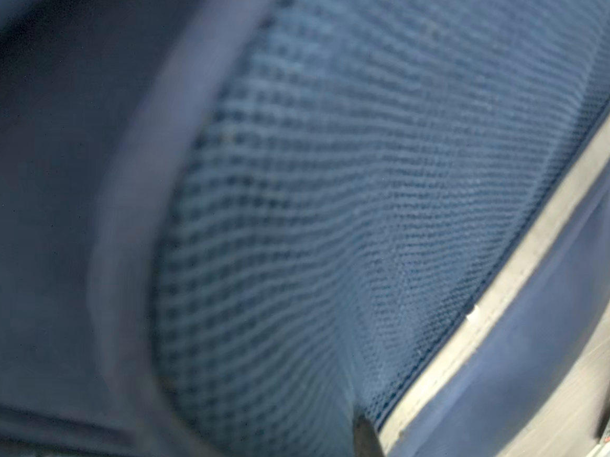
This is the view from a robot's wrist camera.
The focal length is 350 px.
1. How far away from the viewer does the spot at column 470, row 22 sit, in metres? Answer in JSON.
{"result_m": 0.06}
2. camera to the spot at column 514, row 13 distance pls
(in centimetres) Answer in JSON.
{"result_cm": 6}
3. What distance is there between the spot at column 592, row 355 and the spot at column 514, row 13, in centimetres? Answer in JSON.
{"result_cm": 48}
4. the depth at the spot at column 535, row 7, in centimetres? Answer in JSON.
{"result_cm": 7}
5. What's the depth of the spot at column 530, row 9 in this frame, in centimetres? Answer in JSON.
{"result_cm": 7}
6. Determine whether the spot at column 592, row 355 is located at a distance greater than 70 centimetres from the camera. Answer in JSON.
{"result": false}
